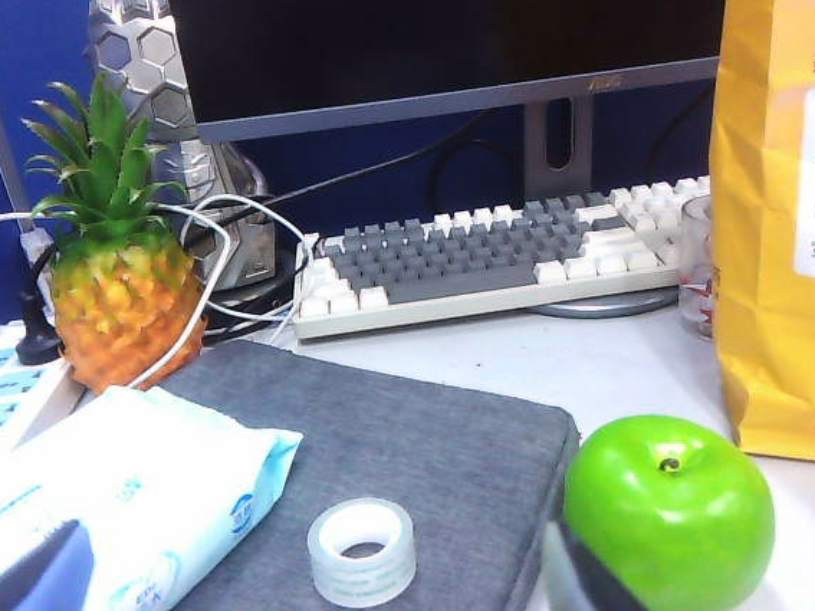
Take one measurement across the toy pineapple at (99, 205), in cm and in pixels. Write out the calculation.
True size ≈ 19.3 cm
Opposite edges: (66, 85), (145, 369)
Size in the image = √((145 − 66)² + (369 − 85)²) = 295 px
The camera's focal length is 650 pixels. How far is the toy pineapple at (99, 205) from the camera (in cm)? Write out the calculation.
Depth = focal length × true size ÷ size in the image = 650 × 19.3 ÷ 295 = 42.5 cm
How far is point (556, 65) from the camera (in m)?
0.488
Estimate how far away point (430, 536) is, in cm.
30.0
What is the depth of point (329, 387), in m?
0.419
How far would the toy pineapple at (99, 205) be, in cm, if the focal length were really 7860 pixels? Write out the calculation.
Depth = focal length × true size ÷ size in the image = 7860 × 19.3 ÷ 295 = 514.2 cm
